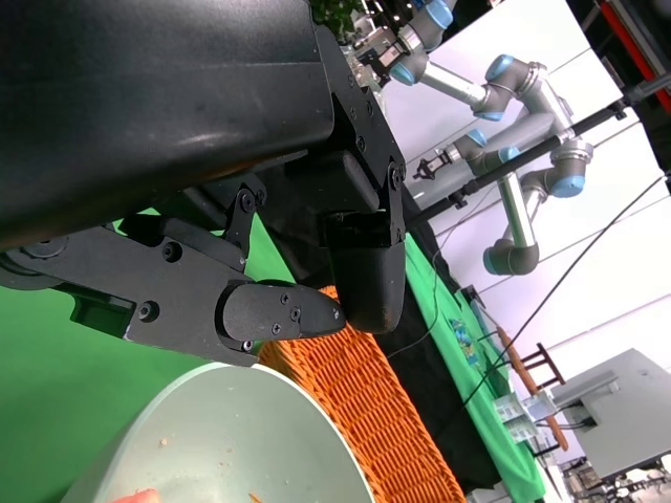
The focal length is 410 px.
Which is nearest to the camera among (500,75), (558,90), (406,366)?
(406,366)

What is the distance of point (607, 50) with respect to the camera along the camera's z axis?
13.670 feet

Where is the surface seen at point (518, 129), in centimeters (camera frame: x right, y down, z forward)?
(70.6, -49.2, 163.2)

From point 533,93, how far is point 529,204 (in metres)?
0.434

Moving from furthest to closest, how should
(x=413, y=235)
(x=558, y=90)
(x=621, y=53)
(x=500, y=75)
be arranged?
(x=621, y=53) → (x=558, y=90) → (x=500, y=75) → (x=413, y=235)

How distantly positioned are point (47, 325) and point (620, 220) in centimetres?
216.9

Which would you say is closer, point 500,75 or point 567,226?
point 500,75

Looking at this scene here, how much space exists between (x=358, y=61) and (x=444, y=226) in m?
1.186

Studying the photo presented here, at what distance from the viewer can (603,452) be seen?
3.886 feet

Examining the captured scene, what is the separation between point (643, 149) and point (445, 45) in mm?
988

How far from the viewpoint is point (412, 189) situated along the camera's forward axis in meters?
1.719

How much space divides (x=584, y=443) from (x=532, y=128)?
1.145 meters

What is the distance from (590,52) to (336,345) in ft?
6.384

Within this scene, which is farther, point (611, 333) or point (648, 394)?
point (611, 333)

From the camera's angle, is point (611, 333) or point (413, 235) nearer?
point (413, 235)

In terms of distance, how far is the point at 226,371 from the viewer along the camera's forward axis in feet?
0.793

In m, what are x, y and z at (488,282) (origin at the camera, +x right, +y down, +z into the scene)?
(0.724, 0.151, 2.035)

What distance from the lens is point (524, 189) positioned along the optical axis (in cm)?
169.6

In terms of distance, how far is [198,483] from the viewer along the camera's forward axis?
0.269m

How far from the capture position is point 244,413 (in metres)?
0.273

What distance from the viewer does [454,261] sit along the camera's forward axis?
6.671 feet

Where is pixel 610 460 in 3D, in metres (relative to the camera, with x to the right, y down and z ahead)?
(0.760, 0.591, 1.144)

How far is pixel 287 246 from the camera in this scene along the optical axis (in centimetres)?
103.8
